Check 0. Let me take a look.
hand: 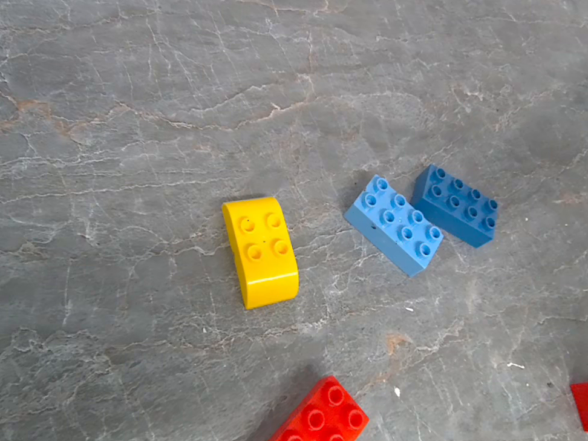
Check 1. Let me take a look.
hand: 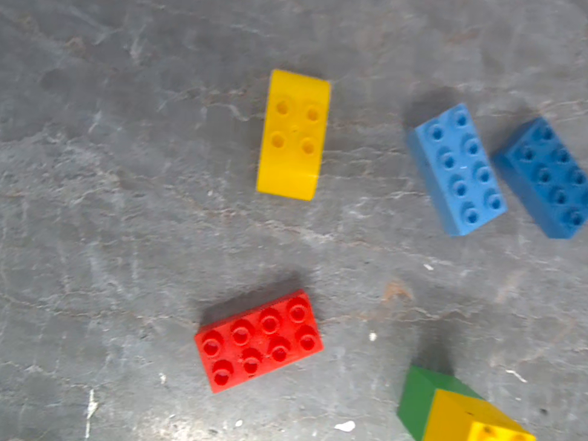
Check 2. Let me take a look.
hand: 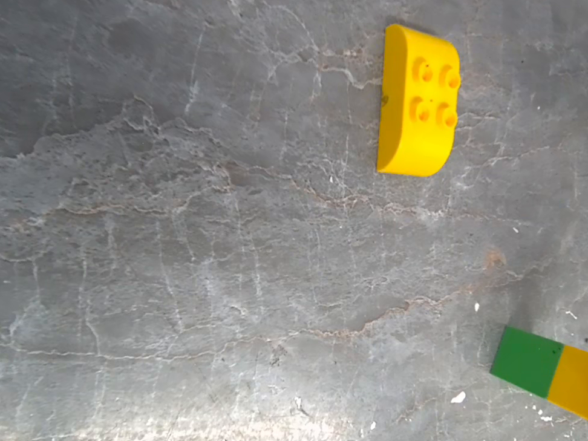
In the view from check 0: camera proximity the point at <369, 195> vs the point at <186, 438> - the point at <186, 438>
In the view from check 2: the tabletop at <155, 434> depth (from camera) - 0.164 metres
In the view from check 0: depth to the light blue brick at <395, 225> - 0.271 metres
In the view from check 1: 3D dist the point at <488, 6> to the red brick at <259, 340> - 0.230 metres
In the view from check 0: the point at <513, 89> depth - 0.401 metres
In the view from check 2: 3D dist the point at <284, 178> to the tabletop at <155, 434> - 0.113 metres
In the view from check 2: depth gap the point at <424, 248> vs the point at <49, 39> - 0.071 metres
